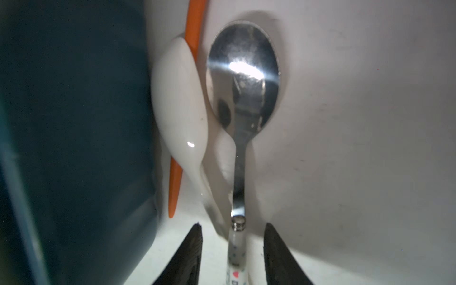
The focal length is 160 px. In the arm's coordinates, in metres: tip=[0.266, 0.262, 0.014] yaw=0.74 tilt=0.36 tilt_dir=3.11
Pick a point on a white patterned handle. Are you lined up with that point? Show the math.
White patterned handle: pixel (237, 252)
Spot straight below the gripper: (228, 233)
Gap right in the picture ≈ 0.006 m
Gap up in the picture ≈ -0.007 m
Picture right, in the arm's axes = (cos(yaw), sin(yaw)) = (cos(0.74), sin(0.74)) = (0.738, 0.674)
Picture up, in the arm's axes = (-sin(yaw), cos(yaw)) = (-0.674, 0.738)
Move = gap right × picture right + gap up × picture up = 0.006 × (0.738, 0.674) + (-0.007) × (-0.674, 0.738) = (0.009, -0.001) m
Goal = tip + move = (0.266, 0.262) + (0.009, -0.001) = (0.275, 0.261) m
Distance to move = √(0.009² + (-0.001)²) = 0.009 m
Lined up (within 0.02 m)? 0.009 < 0.02, so yes
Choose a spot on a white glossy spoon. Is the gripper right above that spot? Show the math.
White glossy spoon: pixel (179, 106)
Spot straight below the gripper: (228, 233)
Gap right in the picture ≈ -0.022 m
Gap up in the picture ≈ 0.070 m
Picture right, in the arm's axes = (cos(yaw), sin(yaw)) = (cos(0.74), sin(0.74)) = (0.738, 0.674)
Picture up, in the arm's axes = (-sin(yaw), cos(yaw)) = (-0.674, 0.738)
Move = gap right × picture right + gap up × picture up = -0.022 × (0.738, 0.674) + 0.070 × (-0.674, 0.738) = (-0.063, 0.037) m
Goal = tip + move = (0.266, 0.262) + (-0.063, 0.037) = (0.203, 0.299) m
Distance to move = √((-0.063)² + 0.037²) = 0.073 m
Lined up (within 0.02 m)? 0.073 ≥ 0.02, so no
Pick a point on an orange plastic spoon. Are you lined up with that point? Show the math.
Orange plastic spoon: pixel (195, 25)
Spot straight below the gripper: (228, 233)
Gap right in the picture ≈ -0.016 m
Gap up in the picture ≈ 0.104 m
Picture right, in the arm's axes = (cos(yaw), sin(yaw)) = (cos(0.74), sin(0.74)) = (0.738, 0.674)
Picture up, in the arm's axes = (-sin(yaw), cos(yaw)) = (-0.674, 0.738)
Move = gap right × picture right + gap up × picture up = -0.016 × (0.738, 0.674) + 0.104 × (-0.674, 0.738) = (-0.082, 0.066) m
Goal = tip + move = (0.266, 0.262) + (-0.082, 0.066) = (0.184, 0.328) m
Distance to move = √((-0.082)² + 0.066²) = 0.105 m
Lined up (within 0.02 m)? 0.105 ≥ 0.02, so no
